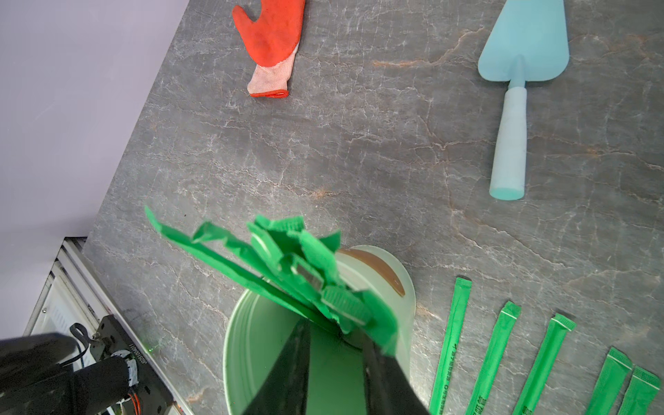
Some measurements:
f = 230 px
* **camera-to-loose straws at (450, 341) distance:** 23 cm
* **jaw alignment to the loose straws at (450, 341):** Right 11 cm; down 13 cm
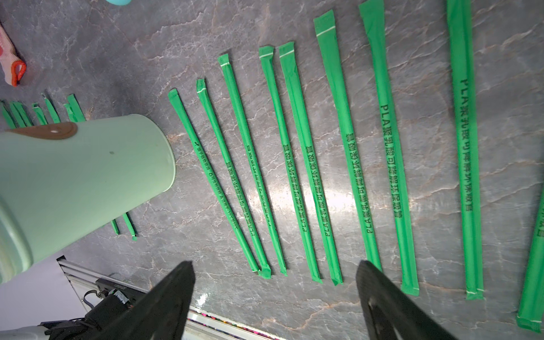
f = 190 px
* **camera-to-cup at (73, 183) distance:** 16 cm
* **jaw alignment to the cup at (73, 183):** Left 17 cm; up 0 cm
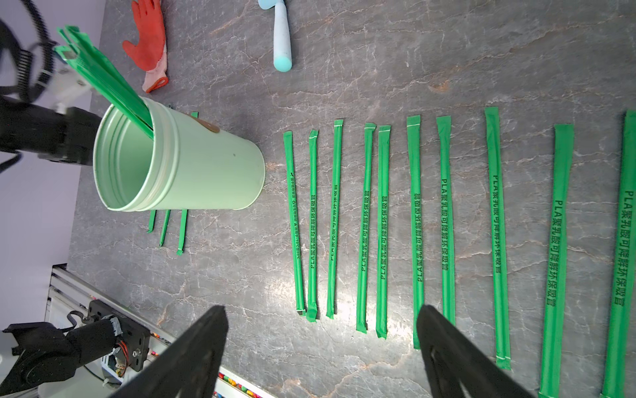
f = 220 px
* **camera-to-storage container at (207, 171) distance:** 24 cm
